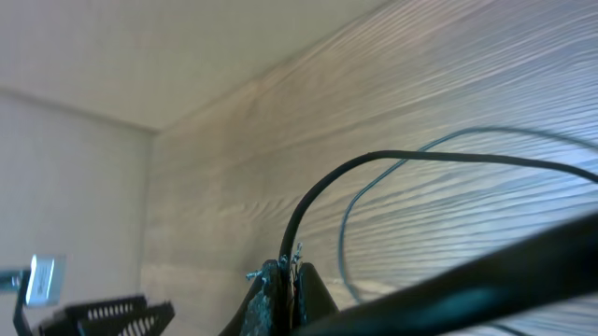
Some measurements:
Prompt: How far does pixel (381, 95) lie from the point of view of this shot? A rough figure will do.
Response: 16 inches

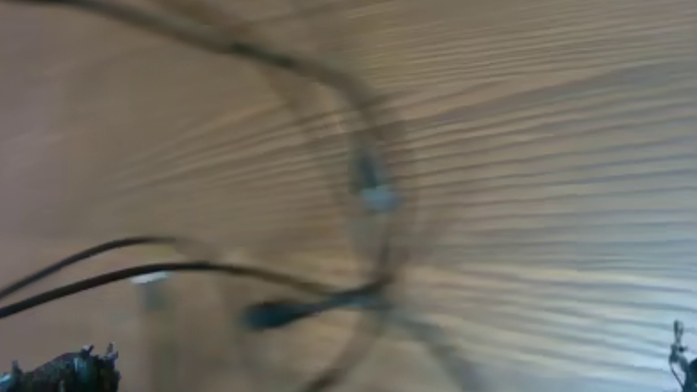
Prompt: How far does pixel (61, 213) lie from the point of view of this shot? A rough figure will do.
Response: 23 inches

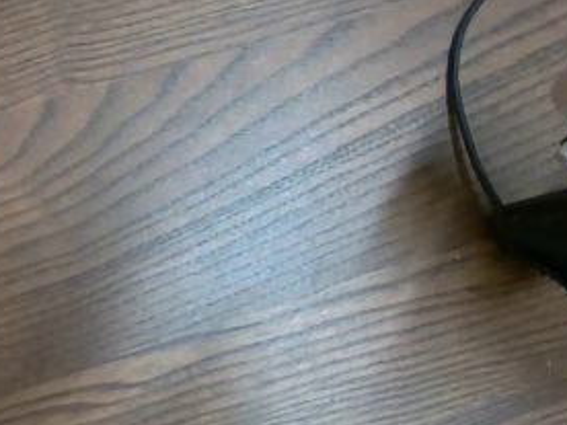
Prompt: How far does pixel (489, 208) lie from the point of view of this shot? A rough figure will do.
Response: 13 inches

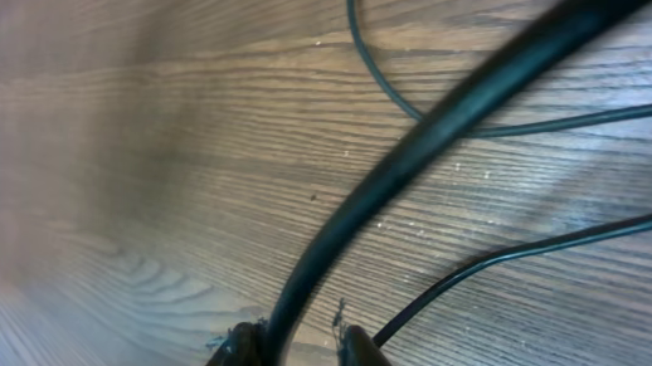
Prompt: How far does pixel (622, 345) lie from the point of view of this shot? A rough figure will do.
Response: 6 inches

